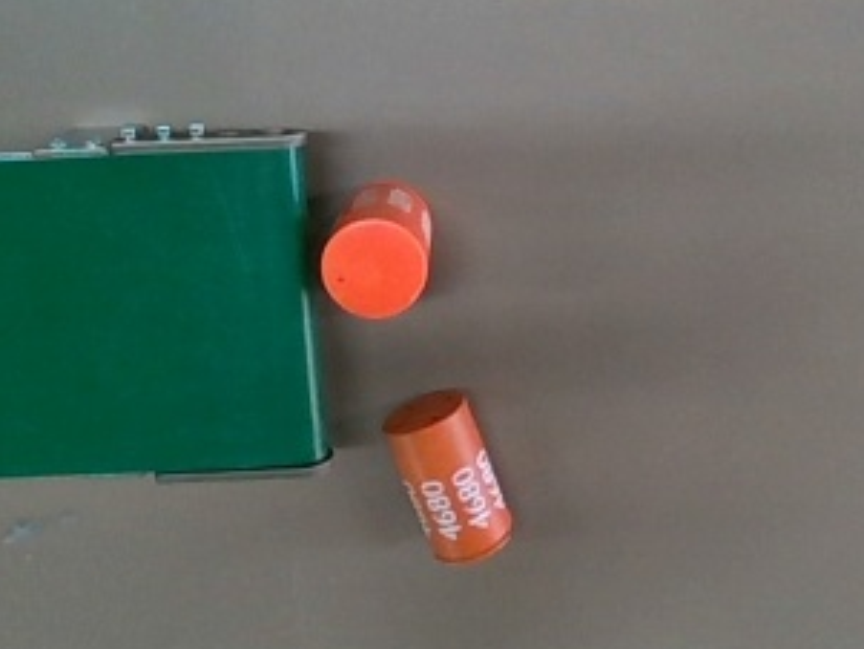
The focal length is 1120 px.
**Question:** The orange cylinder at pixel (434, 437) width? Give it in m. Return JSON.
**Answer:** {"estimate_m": 0.044}

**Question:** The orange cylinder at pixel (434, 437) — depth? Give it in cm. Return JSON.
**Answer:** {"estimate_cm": 55.7}

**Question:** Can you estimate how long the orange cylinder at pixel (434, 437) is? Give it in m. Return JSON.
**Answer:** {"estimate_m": 0.089}

